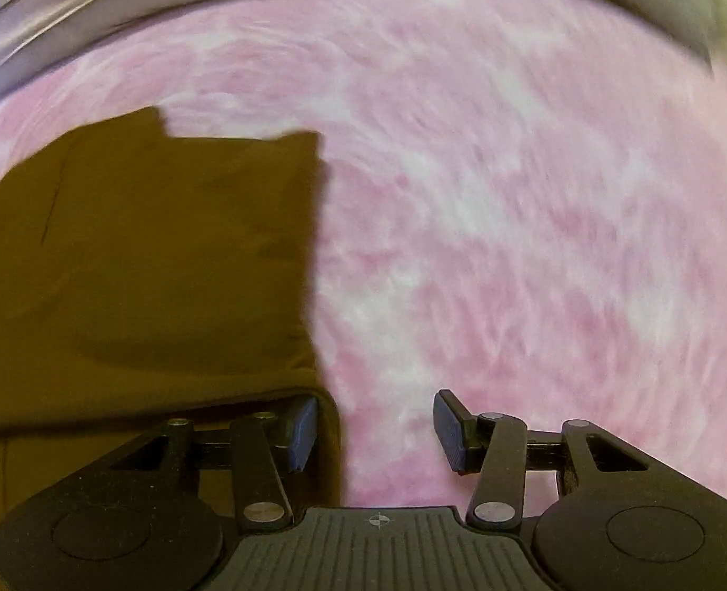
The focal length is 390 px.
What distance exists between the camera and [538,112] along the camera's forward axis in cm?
26.1

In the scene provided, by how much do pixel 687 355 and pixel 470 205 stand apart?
0.162 meters

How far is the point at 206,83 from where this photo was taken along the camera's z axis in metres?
0.283

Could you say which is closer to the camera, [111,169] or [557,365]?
[557,365]

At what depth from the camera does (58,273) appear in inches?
7.68

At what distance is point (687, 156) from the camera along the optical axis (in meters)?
0.249

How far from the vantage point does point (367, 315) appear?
18.9cm

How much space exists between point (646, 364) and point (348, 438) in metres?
0.162

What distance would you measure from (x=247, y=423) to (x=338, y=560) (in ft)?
0.167

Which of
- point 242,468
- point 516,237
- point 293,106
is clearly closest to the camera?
point 242,468

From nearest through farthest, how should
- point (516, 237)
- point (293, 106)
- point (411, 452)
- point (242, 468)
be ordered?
point (242, 468) → point (411, 452) → point (516, 237) → point (293, 106)

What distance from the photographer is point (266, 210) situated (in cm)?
21.1

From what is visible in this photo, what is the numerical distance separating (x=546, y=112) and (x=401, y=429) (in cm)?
25.7

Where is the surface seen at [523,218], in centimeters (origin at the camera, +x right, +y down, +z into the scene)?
(9.3, -4.5, 21.4)

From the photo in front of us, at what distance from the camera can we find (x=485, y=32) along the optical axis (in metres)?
0.316

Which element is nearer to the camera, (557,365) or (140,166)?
(557,365)

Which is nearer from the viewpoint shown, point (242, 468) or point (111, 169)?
point (242, 468)

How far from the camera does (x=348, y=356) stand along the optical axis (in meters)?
0.180

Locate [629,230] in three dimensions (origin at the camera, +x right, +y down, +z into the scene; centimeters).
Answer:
(17.2, -4.3, 21.0)

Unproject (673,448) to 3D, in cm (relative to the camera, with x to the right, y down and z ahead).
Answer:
(16.3, 8.0, 14.8)

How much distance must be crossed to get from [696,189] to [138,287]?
410 mm

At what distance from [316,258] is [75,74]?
416 mm

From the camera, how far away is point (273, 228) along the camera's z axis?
0.675 feet
